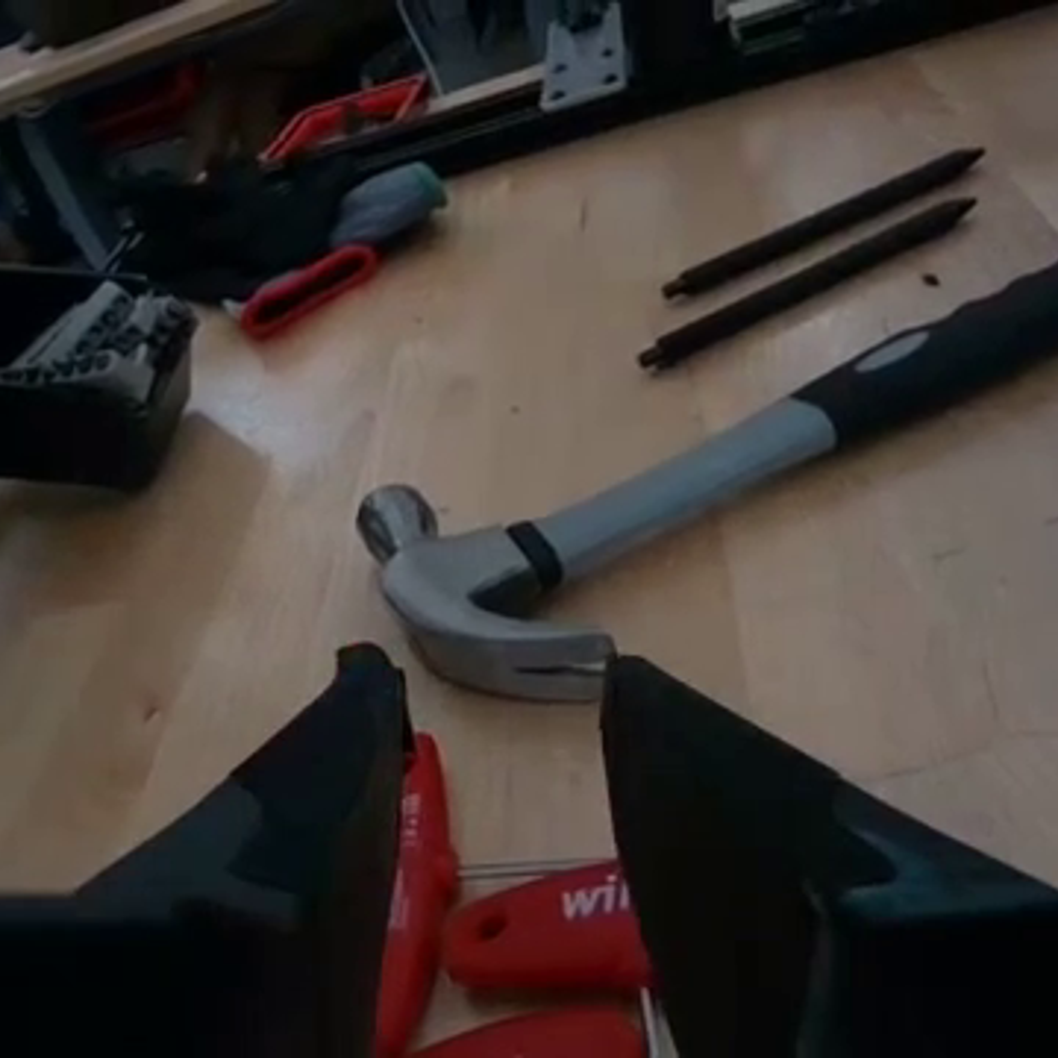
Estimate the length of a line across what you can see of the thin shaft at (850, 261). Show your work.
Physical size ≈ 14.5 cm
Edges: (639, 363), (973, 203)
Size in pixels = √((973 - 639)² + (363 - 203)²) = 370 px
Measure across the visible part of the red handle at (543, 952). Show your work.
Physical size ≈ 2.2 cm
Edges: (526, 885), (554, 990)
Size in pixels = √((554 - 526)² + (990 - 885)²) = 109 px
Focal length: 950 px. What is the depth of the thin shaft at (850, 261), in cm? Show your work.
Depth = focal length × physical size / size in pixels = 950 × 14.5 / 370 = 37.2 cm
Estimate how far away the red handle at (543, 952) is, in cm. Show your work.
Depth = focal length × physical size / size in pixels = 950 × 2.2 / 109 = 19.2 cm
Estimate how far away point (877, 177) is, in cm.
41.7
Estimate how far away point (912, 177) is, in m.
0.393
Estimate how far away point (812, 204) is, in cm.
41.8
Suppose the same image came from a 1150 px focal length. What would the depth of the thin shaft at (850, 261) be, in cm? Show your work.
Depth = focal length × physical size / size in pixels = 1150 × 14.5 / 370 = 45.1 cm
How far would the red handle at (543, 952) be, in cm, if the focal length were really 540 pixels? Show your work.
Depth = focal length × physical size / size in pixels = 540 × 2.2 / 109 = 10.9 cm
